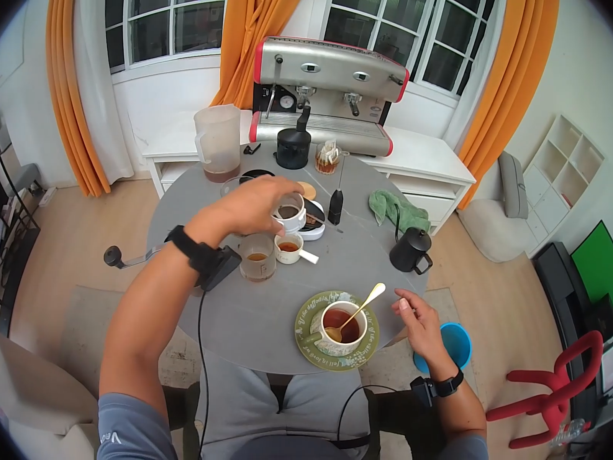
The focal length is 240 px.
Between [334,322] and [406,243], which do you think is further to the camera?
[406,243]

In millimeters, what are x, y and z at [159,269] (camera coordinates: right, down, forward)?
(-174, 47, 236)

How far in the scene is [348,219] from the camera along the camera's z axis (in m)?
0.629

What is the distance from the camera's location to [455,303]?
3.925 feet

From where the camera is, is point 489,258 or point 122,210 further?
point 489,258

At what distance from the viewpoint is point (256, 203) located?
307 mm

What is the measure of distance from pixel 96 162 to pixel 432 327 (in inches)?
80.22

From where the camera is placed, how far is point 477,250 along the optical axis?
58.33 inches

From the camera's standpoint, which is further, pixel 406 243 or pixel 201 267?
pixel 406 243

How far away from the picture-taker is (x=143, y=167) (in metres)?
1.397

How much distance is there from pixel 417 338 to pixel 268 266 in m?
0.313

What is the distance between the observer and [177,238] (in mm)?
264

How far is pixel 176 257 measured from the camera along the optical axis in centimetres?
24.9

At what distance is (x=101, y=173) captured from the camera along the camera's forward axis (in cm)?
120.1

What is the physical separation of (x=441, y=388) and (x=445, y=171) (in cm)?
118.2

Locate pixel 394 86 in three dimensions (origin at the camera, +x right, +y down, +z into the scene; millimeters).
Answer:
(358, -579, 779)

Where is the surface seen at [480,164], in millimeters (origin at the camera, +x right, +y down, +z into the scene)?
(1283, -486, 1346)

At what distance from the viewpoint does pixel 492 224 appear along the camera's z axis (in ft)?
4.625

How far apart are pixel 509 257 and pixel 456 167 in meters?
1.061

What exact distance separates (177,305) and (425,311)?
384 millimetres

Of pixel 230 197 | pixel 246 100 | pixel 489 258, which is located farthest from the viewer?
pixel 489 258

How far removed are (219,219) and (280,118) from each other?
74.2cm

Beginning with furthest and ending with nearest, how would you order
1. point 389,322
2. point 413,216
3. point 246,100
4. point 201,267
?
point 246,100 > point 413,216 > point 389,322 > point 201,267
